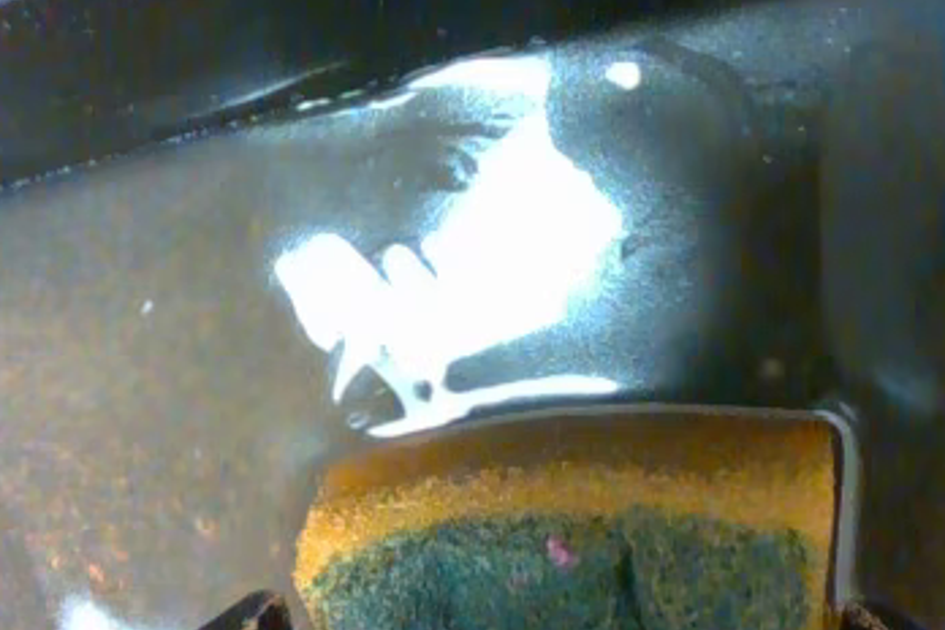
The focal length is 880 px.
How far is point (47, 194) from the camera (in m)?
0.10
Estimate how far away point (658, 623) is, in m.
0.08
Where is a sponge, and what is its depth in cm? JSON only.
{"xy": [563, 566], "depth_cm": 8.4}
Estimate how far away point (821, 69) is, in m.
0.09
